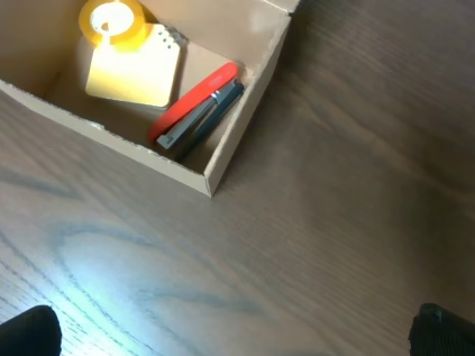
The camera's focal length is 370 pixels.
EE-frame delta to the box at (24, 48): left 169 millimetres, up 62 millimetres and forward 243 millimetres
the yellow tape roll relative to gripper: left 110 millimetres, up 79 millimetres and forward 296 millimetres
